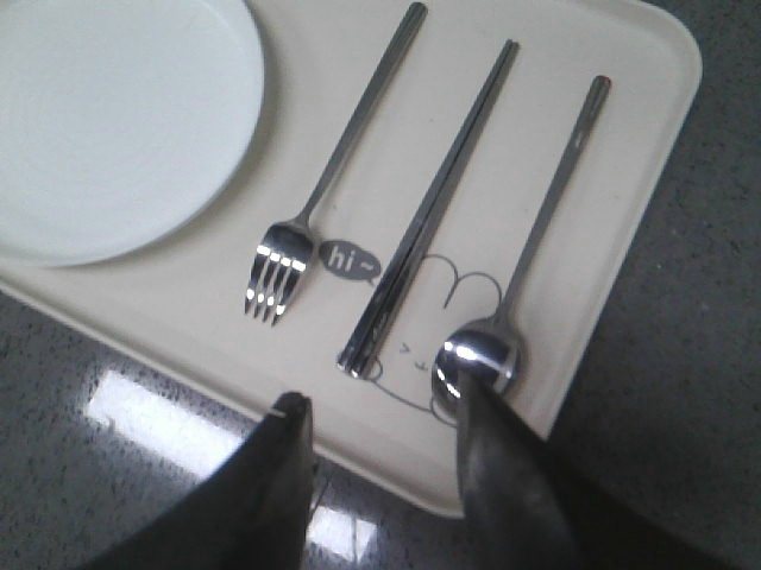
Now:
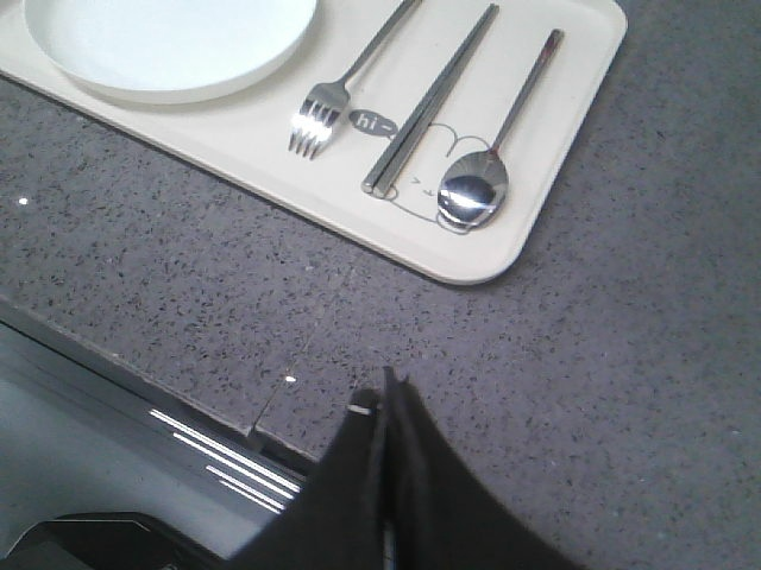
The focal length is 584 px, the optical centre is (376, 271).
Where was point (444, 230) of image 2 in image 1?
[439, 424]
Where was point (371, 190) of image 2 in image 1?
[348, 372]
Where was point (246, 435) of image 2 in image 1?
out of view
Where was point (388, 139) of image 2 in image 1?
[369, 286]
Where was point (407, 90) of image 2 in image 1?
[393, 202]
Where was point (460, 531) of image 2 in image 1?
on the gripper
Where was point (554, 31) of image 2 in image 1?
[597, 80]
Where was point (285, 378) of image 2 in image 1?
out of view
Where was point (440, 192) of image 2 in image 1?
[435, 370]
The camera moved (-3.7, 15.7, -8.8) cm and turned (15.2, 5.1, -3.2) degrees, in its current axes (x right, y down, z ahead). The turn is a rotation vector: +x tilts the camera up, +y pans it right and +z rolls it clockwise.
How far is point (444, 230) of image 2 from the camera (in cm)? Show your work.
Match in image 1: (439, 424)
Lens distortion: small
With the camera's turn undone = (439, 424) rotated by (-15.2, -5.1, 3.2) degrees = (376, 607)
Parallax in y = 607 − 230 = 377 px
Pixels from centre = 607 − 271 = 336 px
Depth = (focal length × move down − pixels from centre × move ahead) / parallax = (584 × 15.7 − 336 × (-8.8)) / 377 = (9168.8 − (-2956.8)) / 377 = 12125.6 / 377 = 32.2 cm
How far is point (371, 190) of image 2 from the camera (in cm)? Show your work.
Match in image 1: (348, 372)
Lens distortion: small
With the camera's turn undone = (348, 372) rotated by (-15.2, -5.1, 3.2) degrees = (280, 542)
Parallax in y = 542 − 190 = 352 px
Pixels from centre = 542 − 271 = 271 px
Depth = (focal length × move down − pixels from centre × move ahead) / parallax = (584 × 15.7 − 271 × (-8.8)) / 352 = (9168.8 − (-2384.8)) / 352 = 11553.6 / 352 = 32.8 cm
